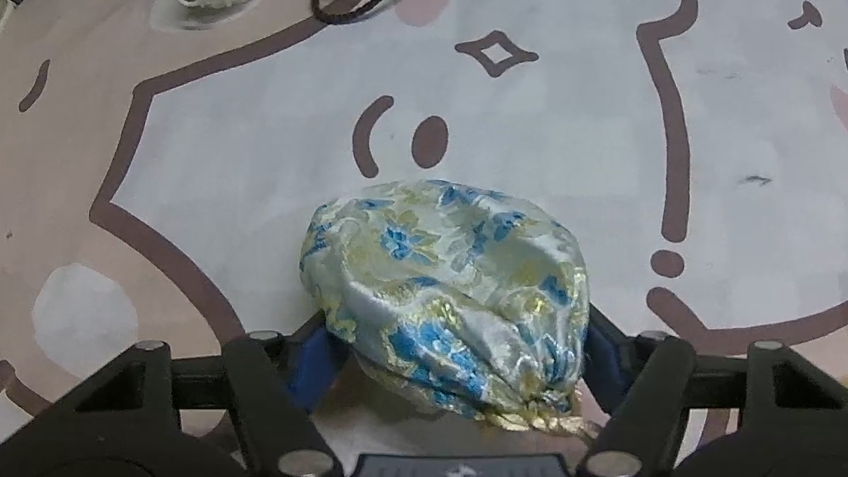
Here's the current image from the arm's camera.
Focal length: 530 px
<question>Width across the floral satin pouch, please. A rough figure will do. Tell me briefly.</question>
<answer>Around 8cm, I'd say.</answer>
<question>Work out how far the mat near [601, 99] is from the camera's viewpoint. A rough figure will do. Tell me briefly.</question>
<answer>Approximately 23cm.</answer>
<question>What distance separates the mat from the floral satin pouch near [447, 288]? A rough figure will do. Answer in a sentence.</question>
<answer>It comes to 14cm.</answer>
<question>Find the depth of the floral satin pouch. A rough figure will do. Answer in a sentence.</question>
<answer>I'd estimate 13cm.</answer>
